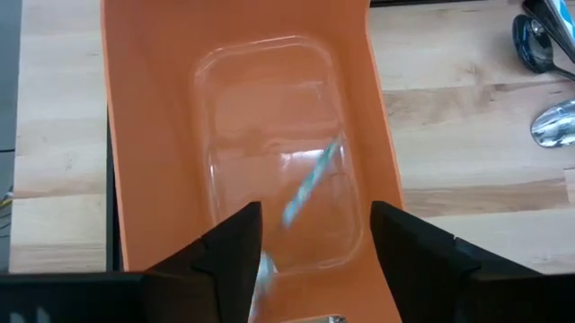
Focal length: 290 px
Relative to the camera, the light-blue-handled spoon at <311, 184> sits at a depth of 29.2 centimeters.
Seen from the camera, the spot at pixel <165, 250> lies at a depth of 21.0 centimeters.
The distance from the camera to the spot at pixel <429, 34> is 31.3 centimeters.
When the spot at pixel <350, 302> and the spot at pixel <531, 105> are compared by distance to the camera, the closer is the spot at pixel <350, 302>.
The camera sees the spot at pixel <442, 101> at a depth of 30.3 centimeters.
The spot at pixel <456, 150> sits 29.7 centimeters from the camera.
